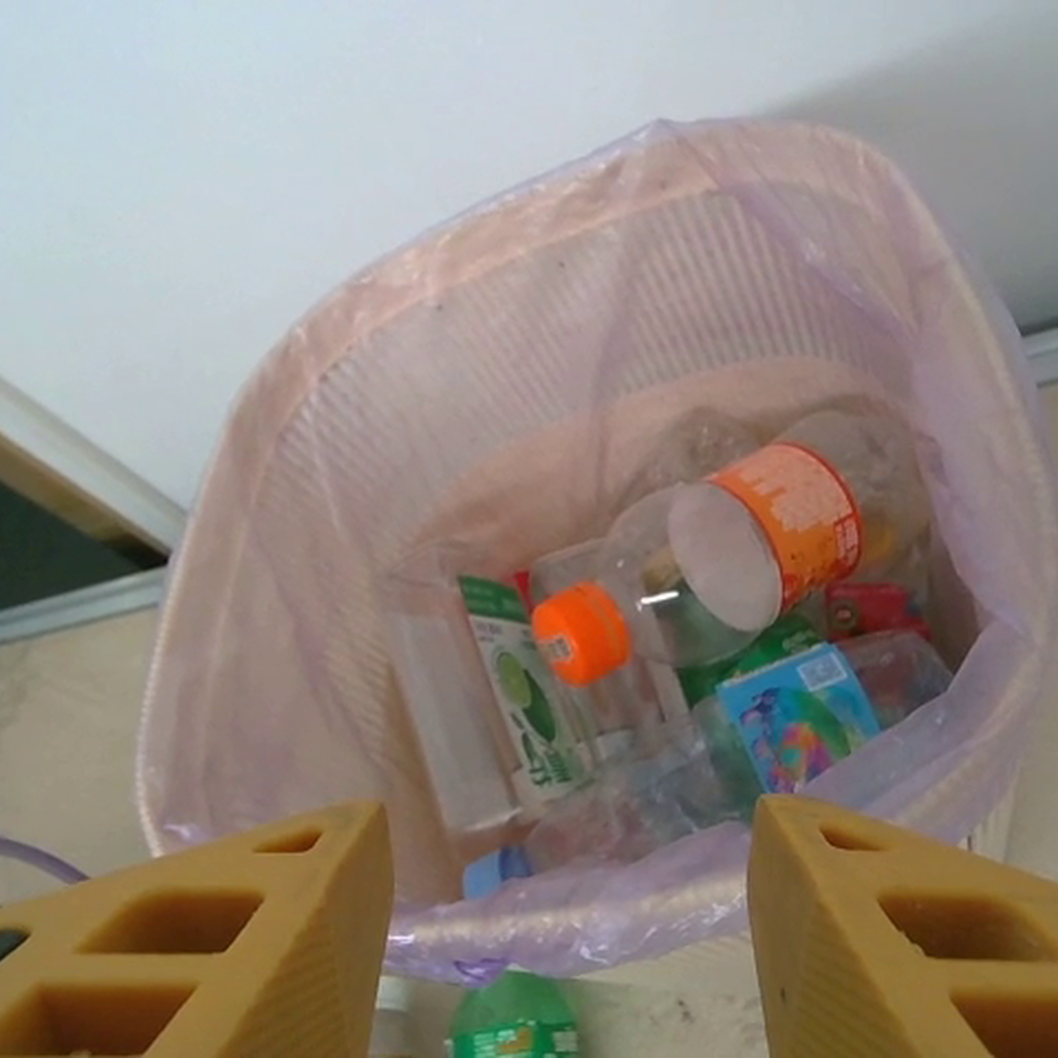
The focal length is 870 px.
1. I'd like the distance from the camera to the bottle seen at 719,552. [centimeters] Reply in plain English.
From the lens, the bottle seen at 719,552 is about 29.8 cm away.
2. How wide does the orange cap seen at 578,627 measure? [centimeters] Reply in plain English.
The orange cap seen at 578,627 measures 3.0 cm across.
3. please estimate depth for the bin seen at 754,270
[centimeters] Reply in plain English.
Looking through the camera, the bin seen at 754,270 is about 31.9 cm away.
4. Taking depth into account, what's the distance between the bottle seen at 719,552 and the orange cap seen at 578,627? [centimeters] Reply in plain English.
The real-world distance between the bottle seen at 719,552 and the orange cap seen at 578,627 is approximately 6.0 cm.
5. Distance of the orange cap seen at 578,627 from the lens? [centimeters] Reply in plain English.
From where the picture was taken, the orange cap seen at 578,627 is about 27.2 cm away.
